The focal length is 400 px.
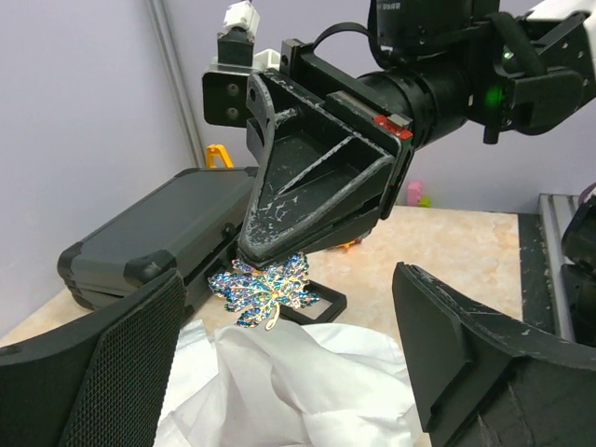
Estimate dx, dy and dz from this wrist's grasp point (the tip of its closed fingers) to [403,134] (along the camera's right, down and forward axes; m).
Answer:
(0.051, -0.061, 0.038)

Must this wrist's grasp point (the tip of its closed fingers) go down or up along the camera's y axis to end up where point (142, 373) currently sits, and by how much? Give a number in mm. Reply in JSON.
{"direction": "down", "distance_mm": 20}

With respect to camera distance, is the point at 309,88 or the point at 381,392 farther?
the point at 381,392

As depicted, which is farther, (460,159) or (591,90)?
(460,159)

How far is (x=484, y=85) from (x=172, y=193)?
22.53 inches

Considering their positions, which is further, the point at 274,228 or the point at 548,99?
the point at 548,99

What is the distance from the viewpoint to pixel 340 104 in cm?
20.1

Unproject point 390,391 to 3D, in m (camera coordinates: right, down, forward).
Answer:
(0.065, 0.118, 0.281)

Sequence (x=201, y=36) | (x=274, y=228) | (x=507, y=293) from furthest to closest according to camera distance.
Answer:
1. (x=201, y=36)
2. (x=507, y=293)
3. (x=274, y=228)

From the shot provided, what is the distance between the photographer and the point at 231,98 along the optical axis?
273mm

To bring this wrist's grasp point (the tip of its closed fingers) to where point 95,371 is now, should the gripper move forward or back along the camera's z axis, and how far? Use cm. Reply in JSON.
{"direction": "back", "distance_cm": 7.1}

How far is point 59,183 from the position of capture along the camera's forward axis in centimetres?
67.5

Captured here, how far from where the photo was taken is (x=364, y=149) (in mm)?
193

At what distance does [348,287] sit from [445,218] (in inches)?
9.57

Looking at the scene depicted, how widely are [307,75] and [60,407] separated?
20.1 centimetres

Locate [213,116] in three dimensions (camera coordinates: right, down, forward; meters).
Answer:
(-0.060, -0.075, 0.284)

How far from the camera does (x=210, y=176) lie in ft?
2.48

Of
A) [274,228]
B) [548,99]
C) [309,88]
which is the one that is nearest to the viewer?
[274,228]

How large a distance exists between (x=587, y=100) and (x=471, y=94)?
0.08 m

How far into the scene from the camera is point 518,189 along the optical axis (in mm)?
745

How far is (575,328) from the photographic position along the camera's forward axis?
45.9 cm

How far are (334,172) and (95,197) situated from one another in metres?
0.67

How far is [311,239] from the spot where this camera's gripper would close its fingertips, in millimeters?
33

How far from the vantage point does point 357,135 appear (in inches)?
7.68

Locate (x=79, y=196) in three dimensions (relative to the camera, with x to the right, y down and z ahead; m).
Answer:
(-0.391, -0.047, 0.711)

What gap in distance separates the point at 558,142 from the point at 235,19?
0.64 metres

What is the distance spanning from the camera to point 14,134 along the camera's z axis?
60.2 cm
